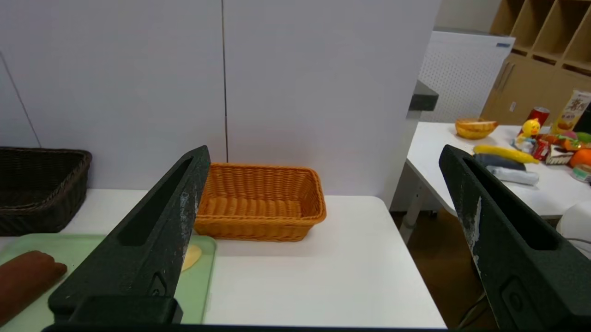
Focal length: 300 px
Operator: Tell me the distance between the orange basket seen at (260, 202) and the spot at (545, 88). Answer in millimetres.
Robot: around 2101 mm
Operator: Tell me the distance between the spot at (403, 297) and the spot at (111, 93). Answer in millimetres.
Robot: around 685 mm
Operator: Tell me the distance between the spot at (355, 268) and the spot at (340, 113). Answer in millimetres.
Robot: around 326 mm
